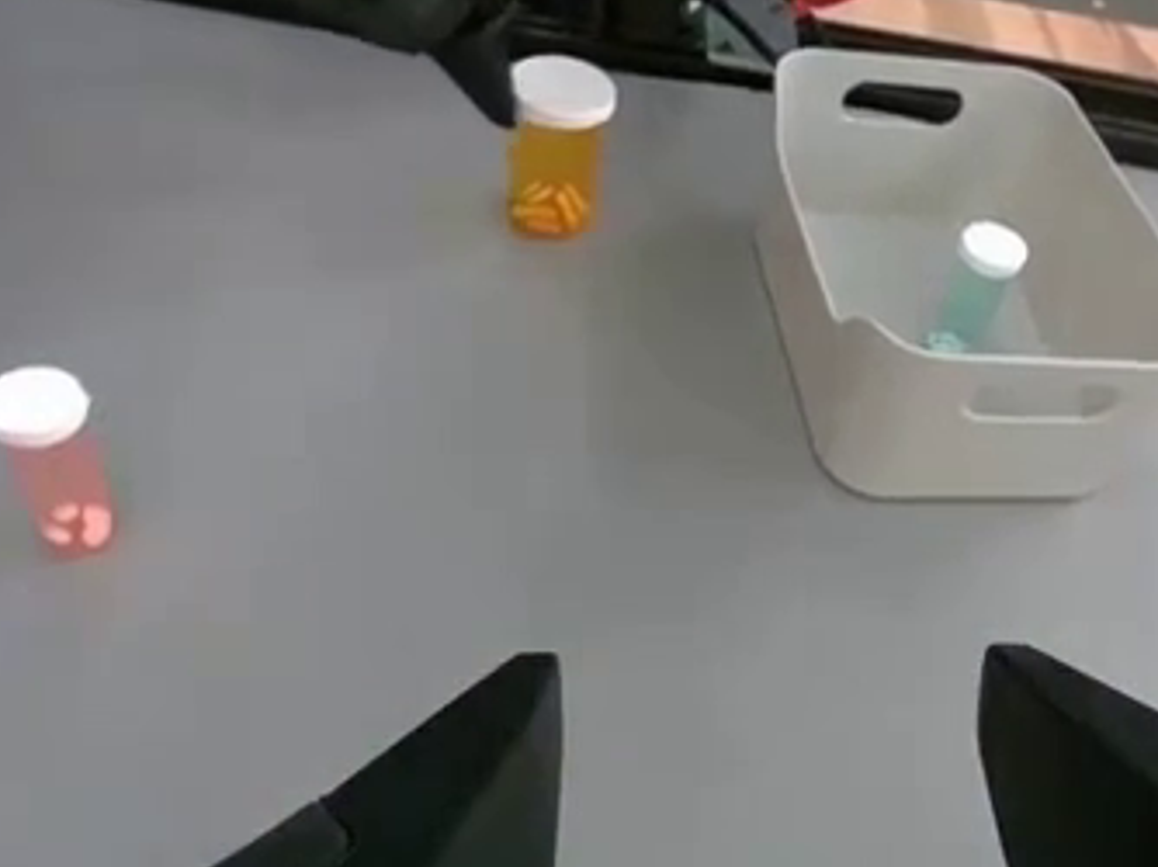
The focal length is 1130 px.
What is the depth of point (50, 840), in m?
0.305
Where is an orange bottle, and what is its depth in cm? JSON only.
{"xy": [563, 147], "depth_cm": 46.8}
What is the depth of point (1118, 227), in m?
0.461
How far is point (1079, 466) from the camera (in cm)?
42.9
